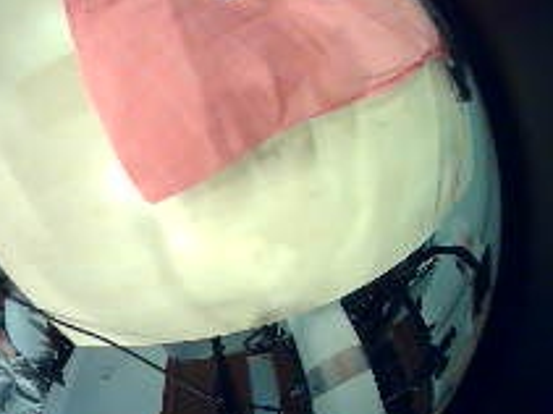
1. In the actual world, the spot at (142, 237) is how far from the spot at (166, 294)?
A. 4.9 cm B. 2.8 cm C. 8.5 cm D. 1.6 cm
C. 8.5 cm
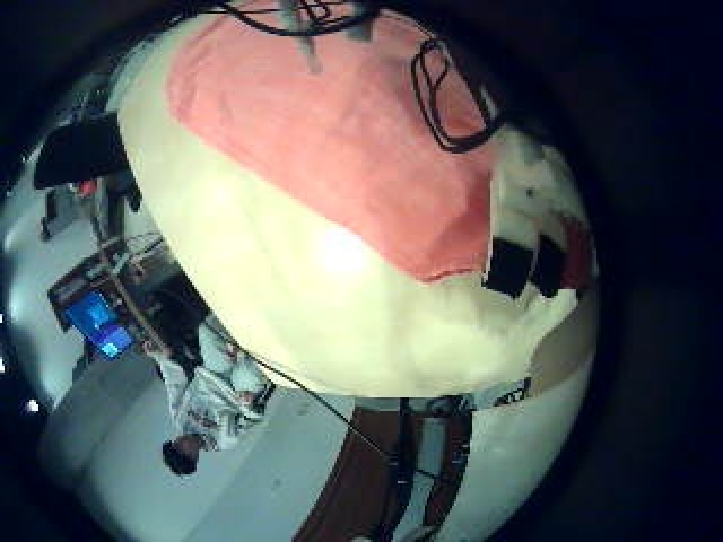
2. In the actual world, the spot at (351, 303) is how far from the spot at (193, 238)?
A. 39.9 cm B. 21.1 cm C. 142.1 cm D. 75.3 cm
B. 21.1 cm
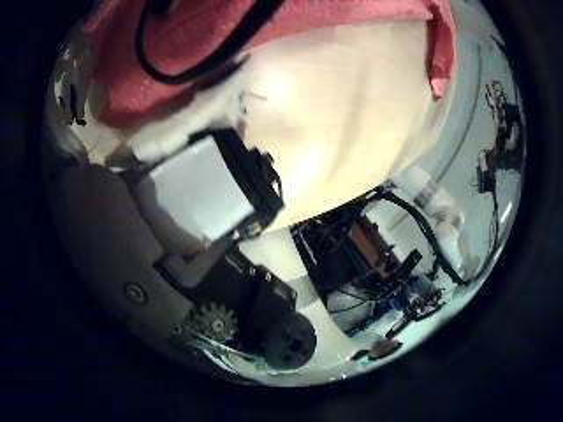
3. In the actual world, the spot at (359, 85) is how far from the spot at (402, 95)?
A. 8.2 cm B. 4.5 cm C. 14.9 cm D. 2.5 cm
A. 8.2 cm
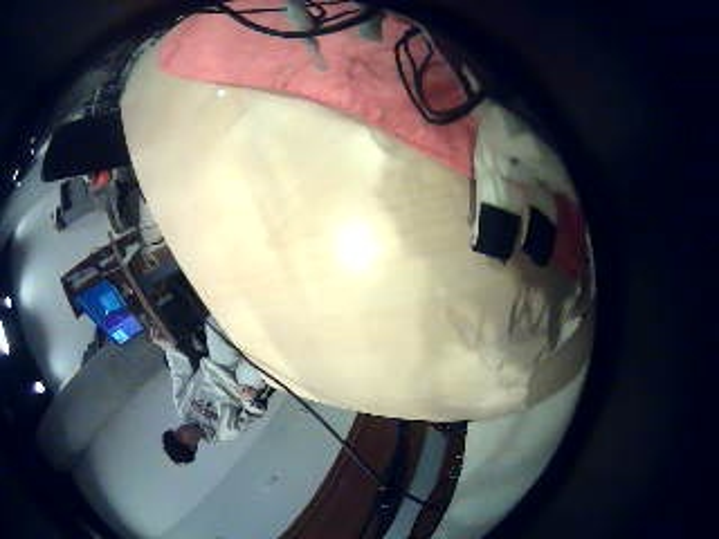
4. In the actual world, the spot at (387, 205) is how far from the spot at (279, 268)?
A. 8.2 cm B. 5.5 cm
A. 8.2 cm
